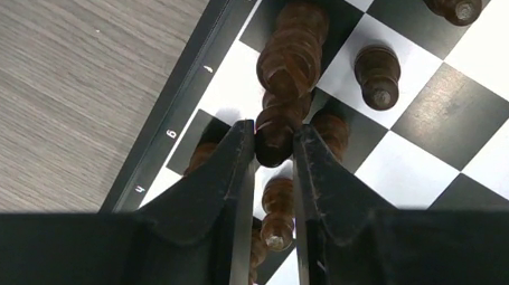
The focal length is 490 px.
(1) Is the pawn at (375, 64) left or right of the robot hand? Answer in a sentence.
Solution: Aligning the TCP with the pawn at (375, 64) requires a shift to the right.
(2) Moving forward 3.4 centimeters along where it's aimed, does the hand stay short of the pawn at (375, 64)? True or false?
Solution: false
